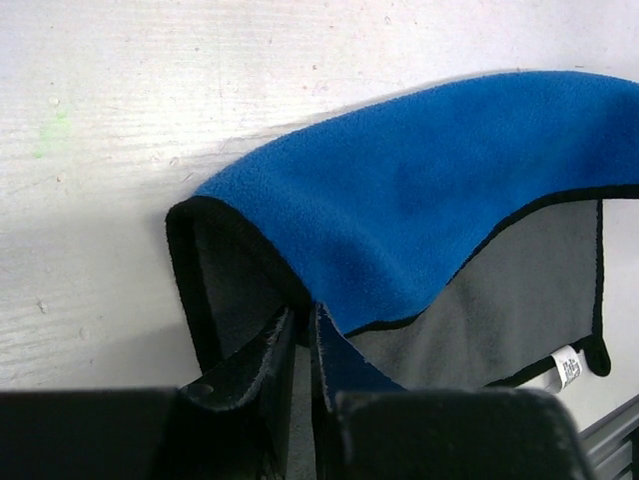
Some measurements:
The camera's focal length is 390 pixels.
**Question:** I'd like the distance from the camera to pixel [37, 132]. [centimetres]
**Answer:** 12.8 cm.

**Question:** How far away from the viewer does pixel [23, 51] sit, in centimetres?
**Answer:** 12.4 cm.

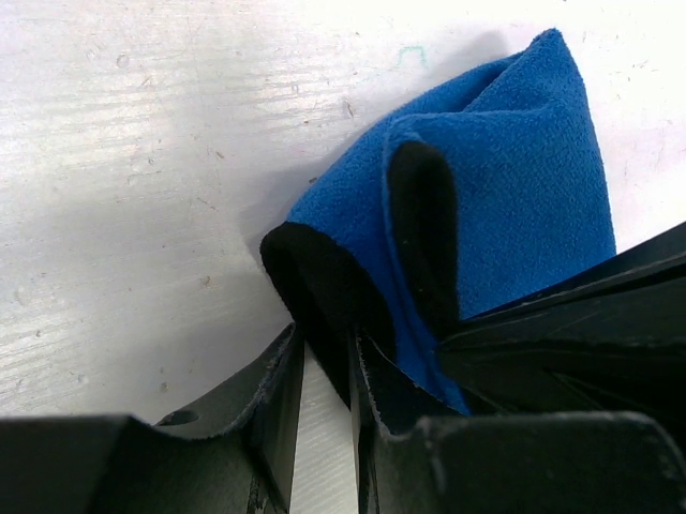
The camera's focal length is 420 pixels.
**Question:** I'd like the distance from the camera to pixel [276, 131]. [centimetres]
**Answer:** 13.9 cm.

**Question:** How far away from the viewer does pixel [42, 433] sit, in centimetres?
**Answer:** 3.3 cm.

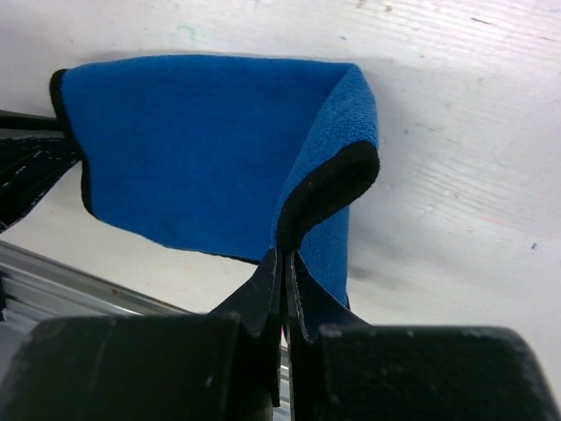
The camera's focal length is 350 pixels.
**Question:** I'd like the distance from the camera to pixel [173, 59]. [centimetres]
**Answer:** 21.2 cm.

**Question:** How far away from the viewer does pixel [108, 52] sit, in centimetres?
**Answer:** 23.0 cm.

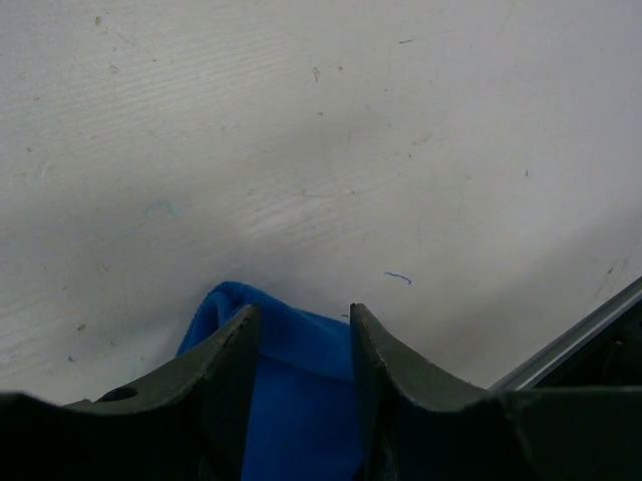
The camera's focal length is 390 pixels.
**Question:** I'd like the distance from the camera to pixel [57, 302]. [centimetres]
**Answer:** 17.3 cm.

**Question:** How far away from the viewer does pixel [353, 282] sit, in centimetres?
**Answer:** 24.4 cm.

